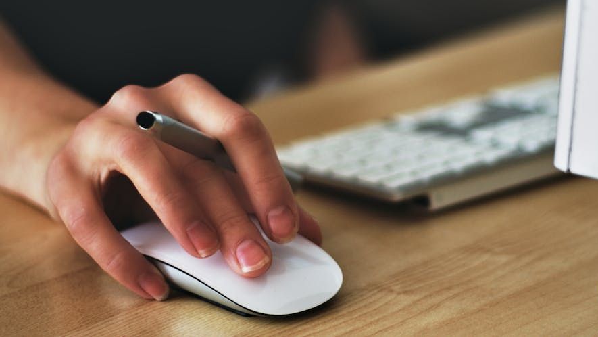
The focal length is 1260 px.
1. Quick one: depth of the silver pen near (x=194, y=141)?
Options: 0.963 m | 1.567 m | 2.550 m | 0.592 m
0.592 m
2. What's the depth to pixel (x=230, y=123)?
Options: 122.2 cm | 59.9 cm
59.9 cm
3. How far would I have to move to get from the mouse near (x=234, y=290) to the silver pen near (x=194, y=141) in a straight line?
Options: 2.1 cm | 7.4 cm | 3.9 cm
7.4 cm
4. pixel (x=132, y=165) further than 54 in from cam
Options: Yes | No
No
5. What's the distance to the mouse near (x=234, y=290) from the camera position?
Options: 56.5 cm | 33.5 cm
56.5 cm
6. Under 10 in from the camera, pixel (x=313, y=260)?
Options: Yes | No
No
